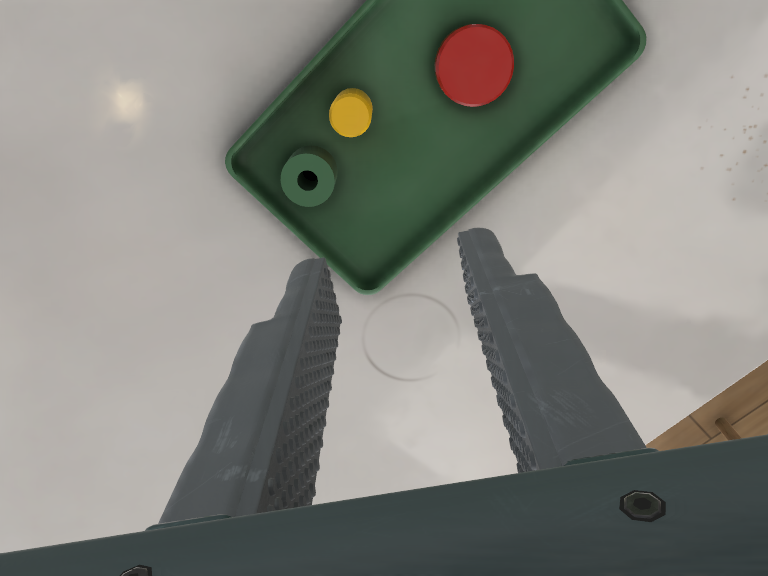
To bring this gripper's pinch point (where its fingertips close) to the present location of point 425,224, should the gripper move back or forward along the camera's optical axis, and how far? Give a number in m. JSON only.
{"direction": "forward", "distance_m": 0.202}

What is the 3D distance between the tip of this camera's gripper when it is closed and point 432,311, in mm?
234

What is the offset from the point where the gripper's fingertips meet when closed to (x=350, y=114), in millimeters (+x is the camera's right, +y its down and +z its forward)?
(-23, -93, 142)

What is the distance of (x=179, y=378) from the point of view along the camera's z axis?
1.513 ft

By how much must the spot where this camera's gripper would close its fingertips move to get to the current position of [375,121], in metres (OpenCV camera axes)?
(-0.010, -0.098, 0.176)

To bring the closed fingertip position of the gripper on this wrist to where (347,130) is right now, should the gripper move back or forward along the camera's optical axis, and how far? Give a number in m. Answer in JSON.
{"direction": "forward", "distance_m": 0.146}

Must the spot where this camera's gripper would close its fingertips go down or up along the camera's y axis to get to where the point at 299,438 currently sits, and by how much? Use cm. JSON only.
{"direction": "down", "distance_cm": 3.4}

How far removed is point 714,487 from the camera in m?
0.069

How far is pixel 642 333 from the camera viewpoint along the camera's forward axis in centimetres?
44.6

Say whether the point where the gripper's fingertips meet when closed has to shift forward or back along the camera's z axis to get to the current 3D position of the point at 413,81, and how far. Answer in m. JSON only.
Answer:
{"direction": "forward", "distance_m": 0.167}

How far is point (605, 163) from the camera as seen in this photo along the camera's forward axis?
399mm

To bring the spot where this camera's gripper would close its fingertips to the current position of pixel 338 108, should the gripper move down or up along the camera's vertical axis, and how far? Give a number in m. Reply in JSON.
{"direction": "up", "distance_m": 0.096}

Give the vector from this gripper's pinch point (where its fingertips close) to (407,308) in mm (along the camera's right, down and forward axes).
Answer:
(12, 18, 231)

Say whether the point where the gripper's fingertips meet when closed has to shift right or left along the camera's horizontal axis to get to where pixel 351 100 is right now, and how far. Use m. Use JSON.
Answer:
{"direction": "left", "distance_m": 0.023}

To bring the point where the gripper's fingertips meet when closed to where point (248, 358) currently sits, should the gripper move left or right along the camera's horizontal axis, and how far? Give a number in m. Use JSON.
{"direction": "left", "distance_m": 0.036}

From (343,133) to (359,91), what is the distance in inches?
1.25

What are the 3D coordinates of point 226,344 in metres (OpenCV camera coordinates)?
(-0.113, 0.040, 0.450)

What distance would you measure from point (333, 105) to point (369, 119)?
21mm

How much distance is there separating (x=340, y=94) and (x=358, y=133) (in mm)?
25

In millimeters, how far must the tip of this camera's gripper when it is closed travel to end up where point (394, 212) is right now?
204
